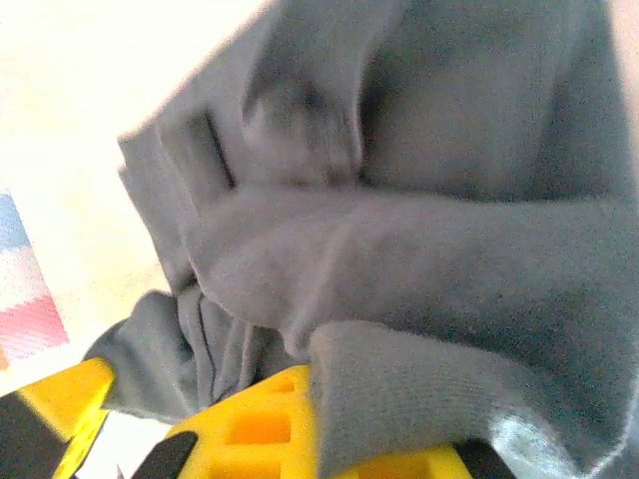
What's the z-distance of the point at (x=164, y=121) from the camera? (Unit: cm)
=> 20.1 centimeters
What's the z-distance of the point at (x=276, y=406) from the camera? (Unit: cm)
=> 7.2 centimeters
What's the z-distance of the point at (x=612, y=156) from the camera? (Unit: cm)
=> 9.9 centimeters
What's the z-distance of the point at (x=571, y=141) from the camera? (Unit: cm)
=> 10.4 centimeters
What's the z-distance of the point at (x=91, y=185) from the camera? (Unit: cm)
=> 34.0 centimeters
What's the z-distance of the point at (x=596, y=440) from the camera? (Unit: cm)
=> 8.7 centimeters
